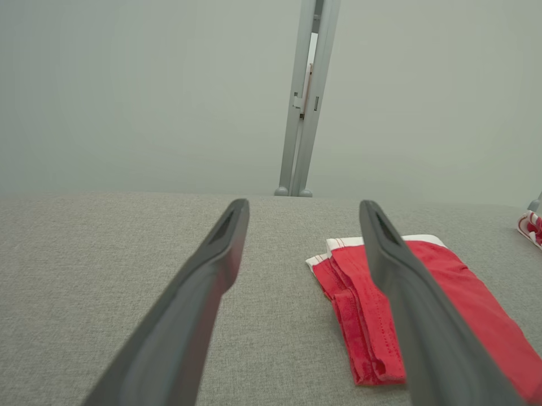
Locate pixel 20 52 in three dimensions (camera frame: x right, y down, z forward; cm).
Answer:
(-52.4, -31.5, 57.9)

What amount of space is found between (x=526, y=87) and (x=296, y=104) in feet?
2.320

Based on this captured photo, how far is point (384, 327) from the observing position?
20.6 cm

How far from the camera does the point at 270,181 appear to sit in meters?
0.792

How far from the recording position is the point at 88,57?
1.966 feet

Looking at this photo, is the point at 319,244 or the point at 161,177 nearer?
the point at 319,244

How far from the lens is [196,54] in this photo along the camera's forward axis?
619mm

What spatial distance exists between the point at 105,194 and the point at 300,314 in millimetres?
346

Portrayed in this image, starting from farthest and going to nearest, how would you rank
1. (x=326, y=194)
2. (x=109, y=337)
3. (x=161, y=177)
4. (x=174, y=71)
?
(x=326, y=194) > (x=161, y=177) > (x=174, y=71) > (x=109, y=337)

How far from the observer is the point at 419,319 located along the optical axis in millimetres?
65

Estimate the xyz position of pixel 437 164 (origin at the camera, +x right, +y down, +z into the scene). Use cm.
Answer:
(52.6, -12.2, 81.9)

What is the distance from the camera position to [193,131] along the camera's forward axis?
0.700 meters

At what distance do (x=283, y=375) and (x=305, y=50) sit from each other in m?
0.659

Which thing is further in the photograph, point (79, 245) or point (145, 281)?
point (79, 245)

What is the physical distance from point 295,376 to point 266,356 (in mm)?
27

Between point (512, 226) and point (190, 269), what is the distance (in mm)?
601

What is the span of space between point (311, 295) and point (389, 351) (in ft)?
0.301

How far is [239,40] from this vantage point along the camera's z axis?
0.614 meters

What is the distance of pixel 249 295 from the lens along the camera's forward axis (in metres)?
0.268

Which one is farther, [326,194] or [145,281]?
[326,194]

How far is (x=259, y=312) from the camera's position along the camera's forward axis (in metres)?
0.253

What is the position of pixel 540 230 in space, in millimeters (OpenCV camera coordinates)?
(433, 46, 397)

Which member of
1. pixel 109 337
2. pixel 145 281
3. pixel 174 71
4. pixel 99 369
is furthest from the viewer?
pixel 174 71
